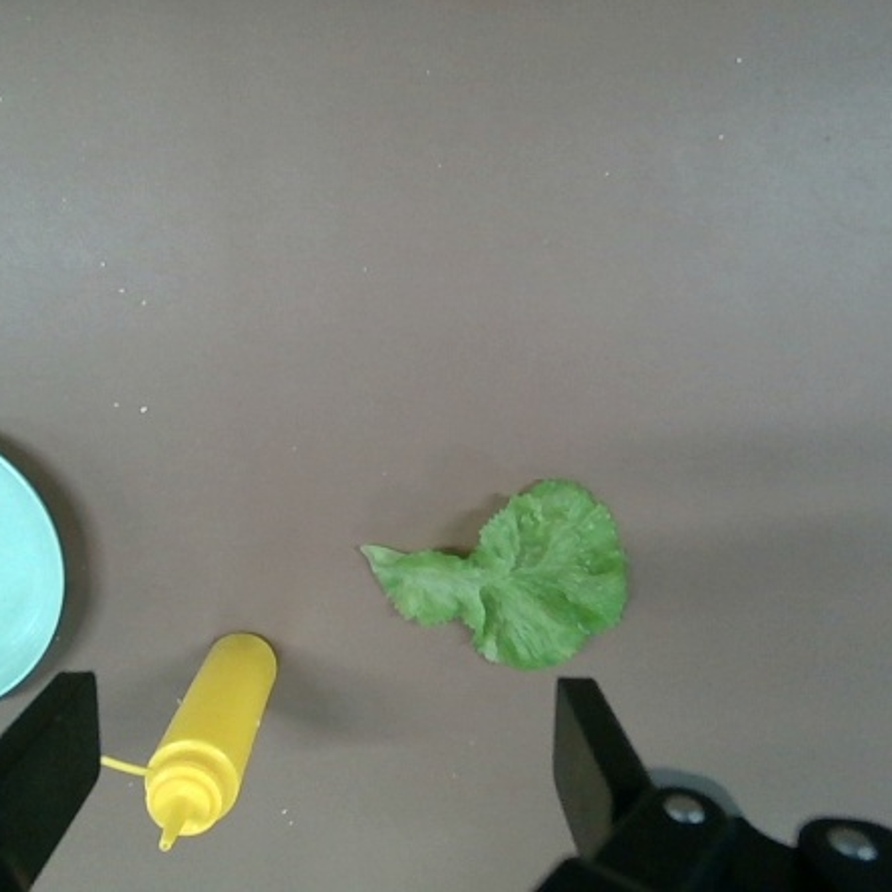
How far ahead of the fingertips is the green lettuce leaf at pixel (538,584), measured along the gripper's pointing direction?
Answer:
about 33.2 cm
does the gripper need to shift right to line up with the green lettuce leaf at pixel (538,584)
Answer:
yes
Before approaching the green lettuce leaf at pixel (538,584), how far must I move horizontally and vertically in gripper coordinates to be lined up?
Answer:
right 11.3 cm / down 9.2 cm
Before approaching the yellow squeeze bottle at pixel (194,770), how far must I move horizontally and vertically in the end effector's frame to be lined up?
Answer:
left 8.1 cm / down 14.0 cm
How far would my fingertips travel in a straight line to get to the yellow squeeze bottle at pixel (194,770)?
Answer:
about 25.9 cm
